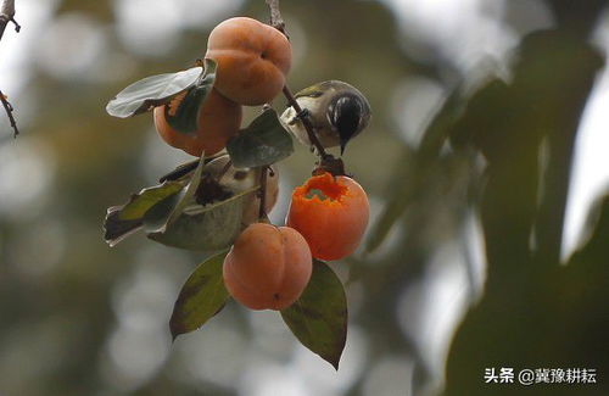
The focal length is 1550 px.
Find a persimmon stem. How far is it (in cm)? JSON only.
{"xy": [306, 123], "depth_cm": 94.9}
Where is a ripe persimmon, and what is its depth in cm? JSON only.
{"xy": [268, 267], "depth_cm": 87.8}
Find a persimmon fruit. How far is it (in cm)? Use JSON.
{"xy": [330, 215], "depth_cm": 93.0}
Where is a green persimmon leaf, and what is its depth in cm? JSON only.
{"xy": [206, 224], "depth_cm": 87.1}
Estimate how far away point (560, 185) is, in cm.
102.9
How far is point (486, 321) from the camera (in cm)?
96.4
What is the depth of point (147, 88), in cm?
89.5
